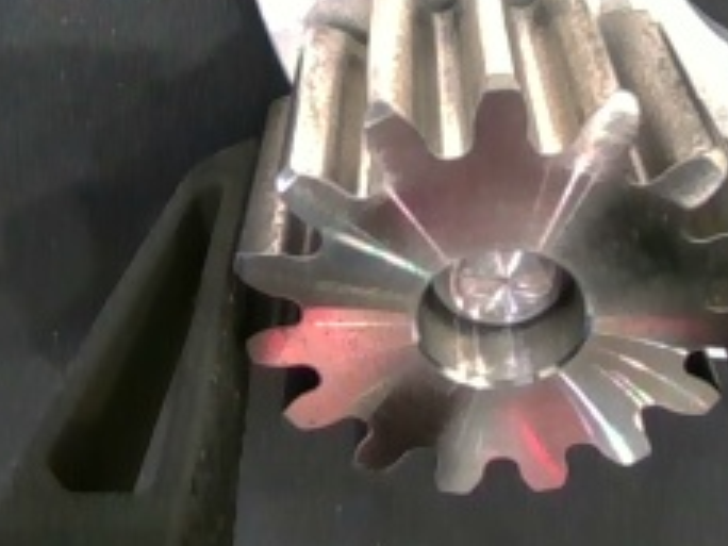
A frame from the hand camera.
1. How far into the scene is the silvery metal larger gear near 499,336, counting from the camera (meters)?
~0.105 m
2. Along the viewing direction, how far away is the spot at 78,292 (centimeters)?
~14.7 cm
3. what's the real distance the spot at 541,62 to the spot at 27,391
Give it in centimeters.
~9.8 cm
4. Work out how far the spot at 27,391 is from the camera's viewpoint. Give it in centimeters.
~15.9 cm
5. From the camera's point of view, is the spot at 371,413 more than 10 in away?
no
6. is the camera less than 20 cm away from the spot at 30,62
yes
